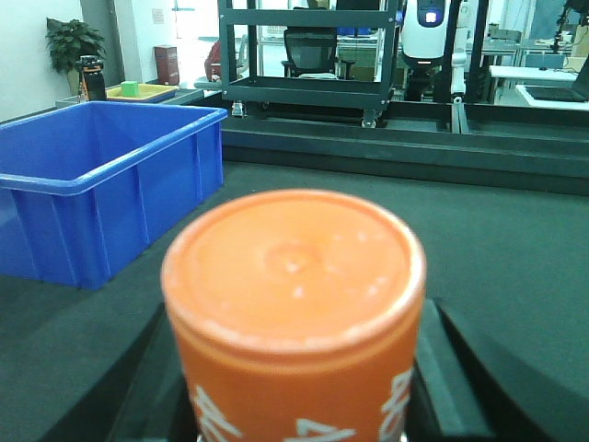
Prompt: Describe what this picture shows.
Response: A round orange object with white markings is held close to the camera above a dark surface, with a blue bin to the left and a metal frame and office furniture in the background.

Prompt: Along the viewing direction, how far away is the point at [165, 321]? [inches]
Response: 4.0 inches

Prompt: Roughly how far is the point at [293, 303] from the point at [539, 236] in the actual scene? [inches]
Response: 33.0 inches

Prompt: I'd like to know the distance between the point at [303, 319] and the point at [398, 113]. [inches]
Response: 78.0 inches

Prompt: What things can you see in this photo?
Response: An orange cylindrical object, a blue bin, a yellow tray, a green block, a potted plant, an office chair, a dark metal frame and some desks.

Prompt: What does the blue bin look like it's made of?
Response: It looks like it's made of plastic.

